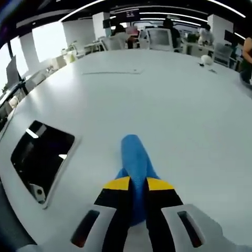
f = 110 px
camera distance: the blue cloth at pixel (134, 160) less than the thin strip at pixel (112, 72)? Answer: Yes.
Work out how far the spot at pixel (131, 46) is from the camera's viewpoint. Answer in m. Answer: 1.711 m.
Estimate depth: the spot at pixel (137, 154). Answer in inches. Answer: 4.7 in.
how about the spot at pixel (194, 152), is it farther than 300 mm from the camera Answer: No.
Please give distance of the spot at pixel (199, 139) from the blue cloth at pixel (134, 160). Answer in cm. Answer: About 13.9 cm.
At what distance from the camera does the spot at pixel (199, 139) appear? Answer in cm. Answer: Depth: 17.1 cm.
